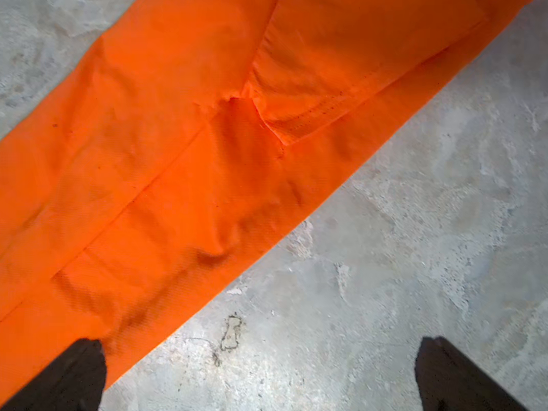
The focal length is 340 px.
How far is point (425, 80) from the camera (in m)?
0.236
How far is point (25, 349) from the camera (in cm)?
28.1
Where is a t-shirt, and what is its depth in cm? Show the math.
Position in the image: (179, 150)
Edge pixels: (84, 56), (277, 242)
Size in pixels = sqrt((277 - 84)^2 + (242 - 56)^2) = 268 px
Real size: about 20.3 cm
Distance = focal length * real size / size in pixels = 340 * 20.3 / 268 = 25.8 cm
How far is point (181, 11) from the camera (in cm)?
26.0
